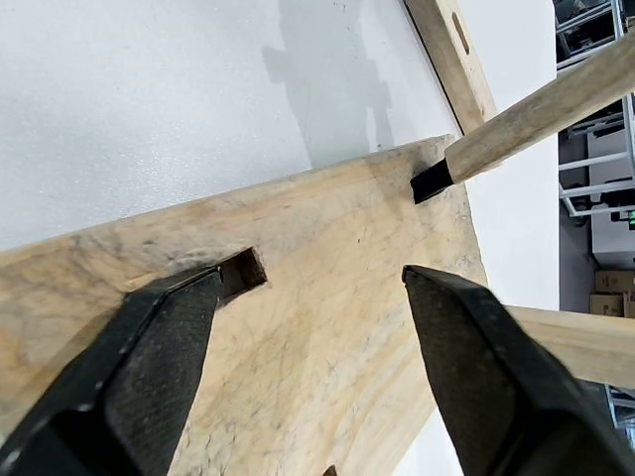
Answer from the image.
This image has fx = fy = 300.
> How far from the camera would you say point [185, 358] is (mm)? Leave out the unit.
75
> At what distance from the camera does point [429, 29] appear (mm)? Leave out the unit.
204
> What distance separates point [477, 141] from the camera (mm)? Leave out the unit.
153
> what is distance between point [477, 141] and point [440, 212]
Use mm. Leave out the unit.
50
